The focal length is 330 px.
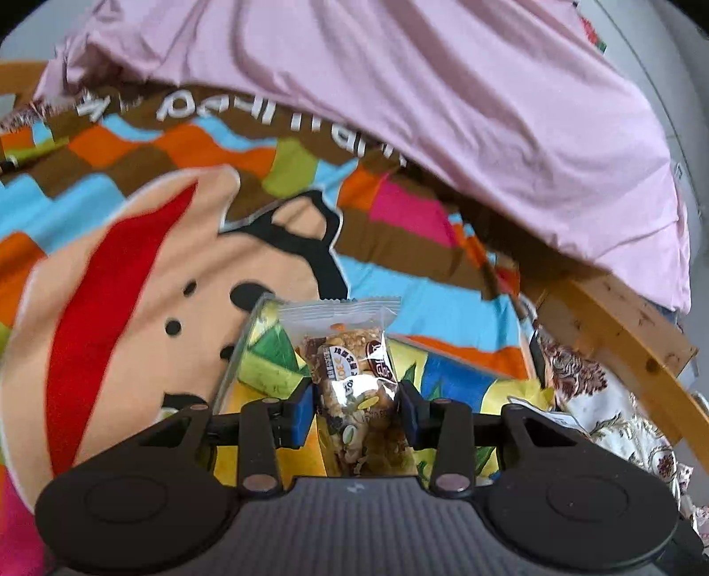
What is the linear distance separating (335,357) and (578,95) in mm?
679

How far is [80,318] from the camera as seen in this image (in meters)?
0.158

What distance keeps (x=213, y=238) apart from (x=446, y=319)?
0.948 ft

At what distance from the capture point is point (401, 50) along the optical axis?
1.421 feet

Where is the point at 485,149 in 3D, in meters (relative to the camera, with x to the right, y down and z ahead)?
(0.217, -0.267, 0.479)

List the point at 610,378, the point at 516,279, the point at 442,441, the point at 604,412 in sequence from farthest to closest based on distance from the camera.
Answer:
the point at 516,279, the point at 610,378, the point at 604,412, the point at 442,441

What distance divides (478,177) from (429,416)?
1.630ft

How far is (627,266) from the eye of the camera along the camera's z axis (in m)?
0.526

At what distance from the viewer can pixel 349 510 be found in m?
0.053

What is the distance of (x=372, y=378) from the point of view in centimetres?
14.3

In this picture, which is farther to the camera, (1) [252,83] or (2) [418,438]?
(1) [252,83]

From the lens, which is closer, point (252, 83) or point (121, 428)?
point (121, 428)

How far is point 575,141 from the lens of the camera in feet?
1.481

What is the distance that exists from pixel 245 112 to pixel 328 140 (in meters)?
0.123

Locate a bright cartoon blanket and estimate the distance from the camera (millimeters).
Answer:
(132,265), 199 millimeters

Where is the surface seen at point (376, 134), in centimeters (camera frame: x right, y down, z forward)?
(2.9, -26.6, 45.4)

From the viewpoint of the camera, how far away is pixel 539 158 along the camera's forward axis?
465mm

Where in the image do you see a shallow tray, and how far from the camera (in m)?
[234,354], 0.218 m

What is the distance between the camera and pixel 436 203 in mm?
496
